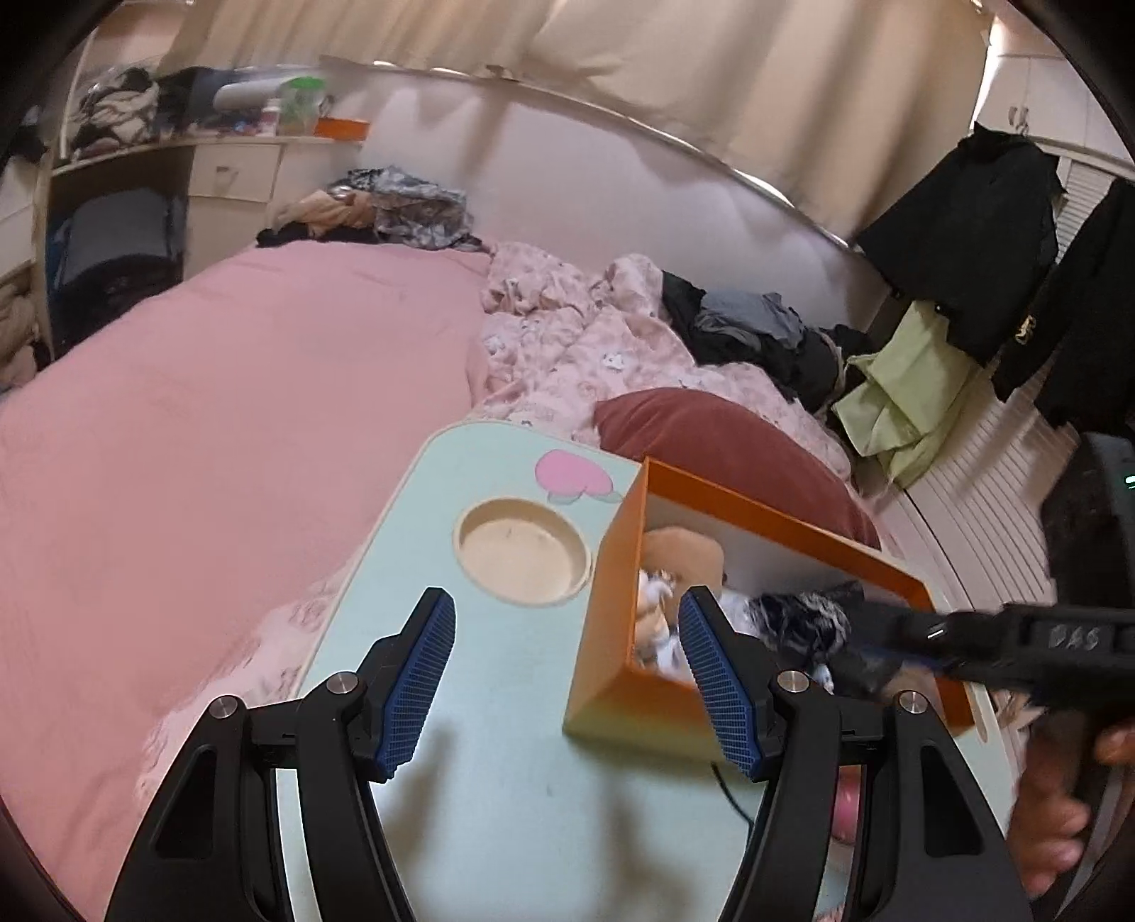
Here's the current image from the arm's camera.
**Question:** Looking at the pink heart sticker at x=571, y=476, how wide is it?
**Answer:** The pink heart sticker at x=571, y=476: about 60 millimetres.

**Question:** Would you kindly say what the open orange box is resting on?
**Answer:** The pale green table

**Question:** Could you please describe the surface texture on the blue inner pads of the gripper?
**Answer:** Fine ridges or bumps

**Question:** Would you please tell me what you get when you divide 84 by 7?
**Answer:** Dividing 84 by 7 gives 12.

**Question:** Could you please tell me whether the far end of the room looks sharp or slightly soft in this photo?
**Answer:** Slightly soft

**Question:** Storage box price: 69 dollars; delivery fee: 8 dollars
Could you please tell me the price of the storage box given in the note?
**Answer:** 69 dollars

